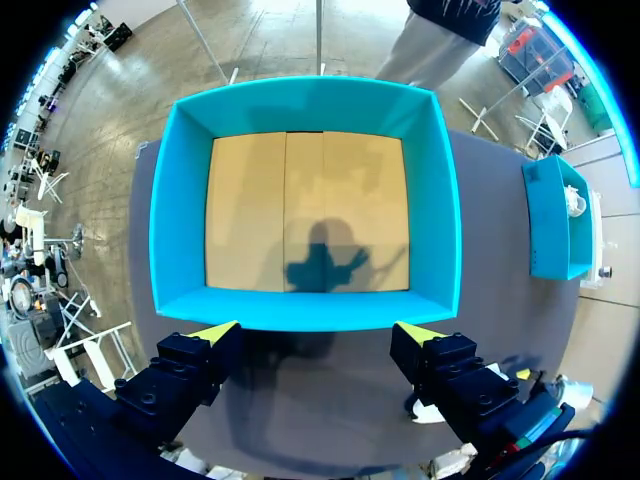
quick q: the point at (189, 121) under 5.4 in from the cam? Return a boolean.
False
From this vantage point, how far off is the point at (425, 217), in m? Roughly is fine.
0.28 m.
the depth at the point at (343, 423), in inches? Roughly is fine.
13 in.
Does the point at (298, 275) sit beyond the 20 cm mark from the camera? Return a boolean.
True
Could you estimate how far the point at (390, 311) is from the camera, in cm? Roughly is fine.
24 cm.
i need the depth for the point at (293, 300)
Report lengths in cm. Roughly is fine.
29 cm.
